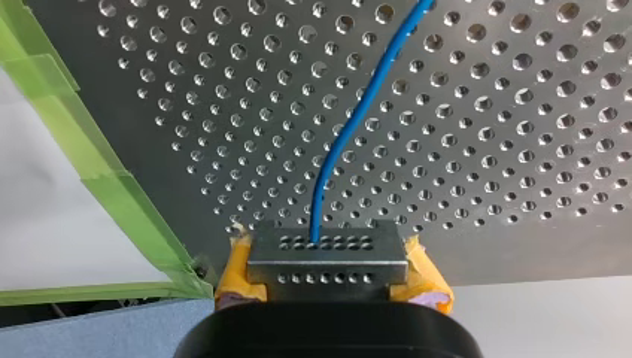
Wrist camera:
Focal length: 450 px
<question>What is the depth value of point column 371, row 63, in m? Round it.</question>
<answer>0.24 m</answer>
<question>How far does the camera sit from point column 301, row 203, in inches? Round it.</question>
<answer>12 in</answer>
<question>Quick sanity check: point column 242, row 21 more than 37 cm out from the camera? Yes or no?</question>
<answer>No</answer>
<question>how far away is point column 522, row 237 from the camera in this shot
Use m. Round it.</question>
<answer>0.31 m</answer>
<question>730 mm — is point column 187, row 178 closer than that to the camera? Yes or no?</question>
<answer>Yes</answer>
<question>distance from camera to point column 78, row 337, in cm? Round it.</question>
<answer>46 cm</answer>
